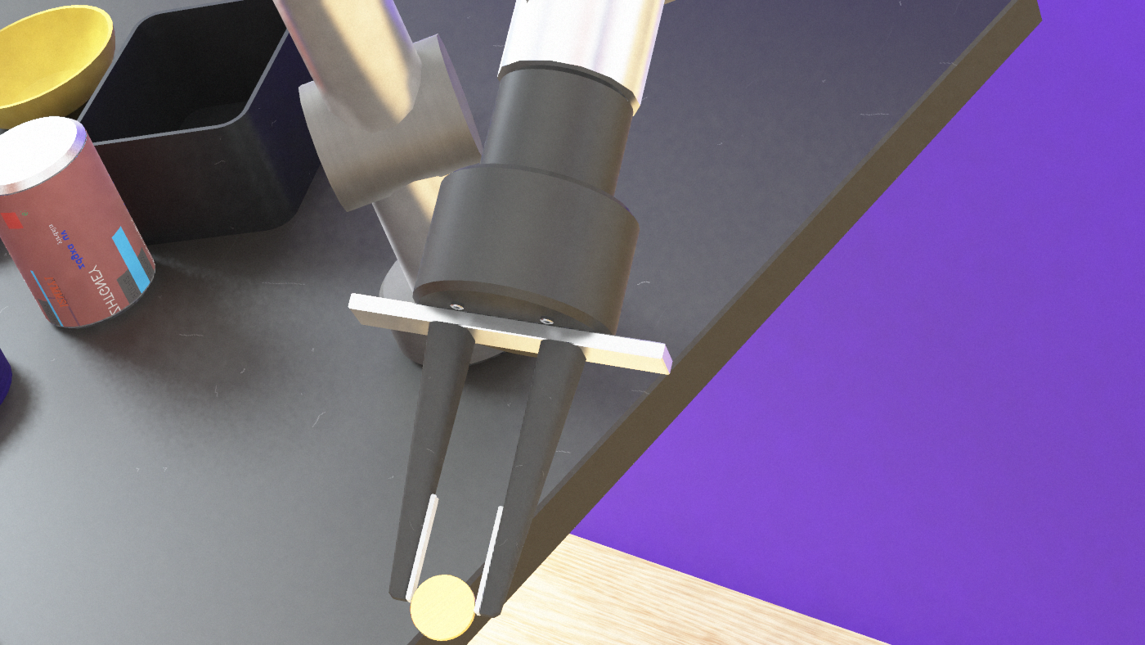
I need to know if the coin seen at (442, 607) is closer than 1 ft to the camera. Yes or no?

No.

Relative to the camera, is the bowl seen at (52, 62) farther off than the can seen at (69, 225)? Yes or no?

Yes.

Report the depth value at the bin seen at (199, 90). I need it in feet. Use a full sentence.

The scene depth at the bin seen at (199, 90) is 5.8 ft.

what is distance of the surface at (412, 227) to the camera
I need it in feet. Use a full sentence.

The distance from the camera to the surface at (412, 227) is 4.7 ft.

